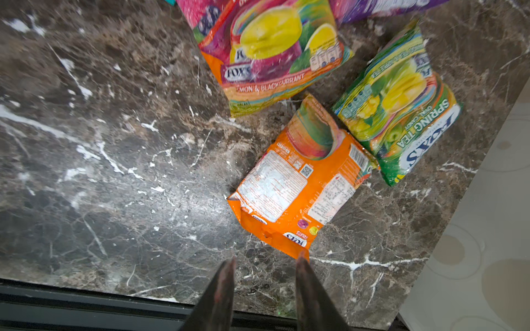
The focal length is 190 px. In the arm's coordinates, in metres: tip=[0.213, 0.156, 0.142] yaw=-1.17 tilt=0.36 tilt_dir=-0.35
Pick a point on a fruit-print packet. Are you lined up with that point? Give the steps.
Fruit-print packet: at (269, 44)
Going straight down, the gripper lands at: (238, 190)
Offset right in the picture ≈ 0.025 m
Offset up in the picture ≈ 0.130 m
Picture right, in the arm's axes = (cos(yaw), sin(yaw)) = (cos(-1.17), sin(-1.17)) = (0.390, -0.921)
Picture up, in the arm's axes = (-sin(yaw), cos(yaw)) = (0.921, 0.390)
Move = offset right × picture right + offset up × picture up = 0.025 × (0.390, -0.921) + 0.130 × (0.921, 0.390) = (0.129, 0.028) m
Goal = tip + move = (0.213, 0.156) + (0.129, 0.028) = (0.342, 0.184) m
Length of the move = √(0.129² + 0.028²) = 0.132 m
Lined up (within 0.02 m)? 0.132 ≥ 0.02, so no
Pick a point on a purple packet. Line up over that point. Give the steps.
Purple packet: at (350, 10)
Going straight down, the gripper lands at: (238, 190)
Offset right in the picture ≈ 0.111 m
Offset up in the picture ≈ 0.171 m
Picture right, in the arm's axes = (cos(yaw), sin(yaw)) = (cos(-1.17), sin(-1.17)) = (0.390, -0.921)
Picture up, in the arm's axes = (-sin(yaw), cos(yaw)) = (0.921, 0.390)
Move = offset right × picture right + offset up × picture up = 0.111 × (0.390, -0.921) + 0.171 × (0.921, 0.390) = (0.201, -0.036) m
Goal = tip + move = (0.213, 0.156) + (0.201, -0.036) = (0.414, 0.120) m
Length of the move = √(0.201² + (-0.036)²) = 0.204 m
Already lined up (within 0.02 m)? 0.204 ≥ 0.02, so no
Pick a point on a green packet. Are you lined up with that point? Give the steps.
Green packet: at (398, 107)
Going straight down, the gripper lands at: (238, 190)
Offset right in the picture ≈ 0.196 m
Offset up in the picture ≈ 0.089 m
Picture right, in the arm's axes = (cos(yaw), sin(yaw)) = (cos(-1.17), sin(-1.17)) = (0.390, -0.921)
Picture up, in the arm's axes = (-sin(yaw), cos(yaw)) = (0.921, 0.390)
Move = offset right × picture right + offset up × picture up = 0.196 × (0.390, -0.921) + 0.089 × (0.921, 0.390) = (0.158, -0.146) m
Goal = tip + move = (0.213, 0.156) + (0.158, -0.146) = (0.371, 0.010) m
Length of the move = √(0.158² + (-0.146)²) = 0.215 m
Lined up (within 0.02 m)? 0.215 ≥ 0.02, so no
